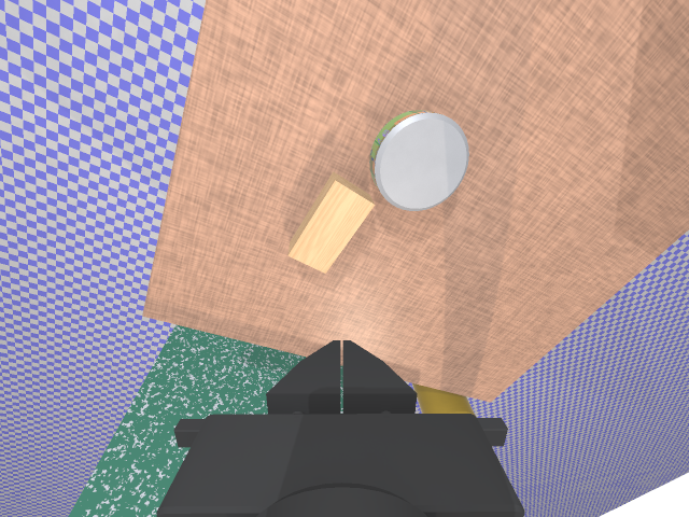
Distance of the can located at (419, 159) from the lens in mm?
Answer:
250
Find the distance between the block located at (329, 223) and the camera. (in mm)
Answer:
279
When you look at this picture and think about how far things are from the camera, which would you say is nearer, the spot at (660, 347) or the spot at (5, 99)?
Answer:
spot at (5, 99)
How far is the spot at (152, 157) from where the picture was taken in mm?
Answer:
917
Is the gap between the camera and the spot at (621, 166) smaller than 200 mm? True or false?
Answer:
False
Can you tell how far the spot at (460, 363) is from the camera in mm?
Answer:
457
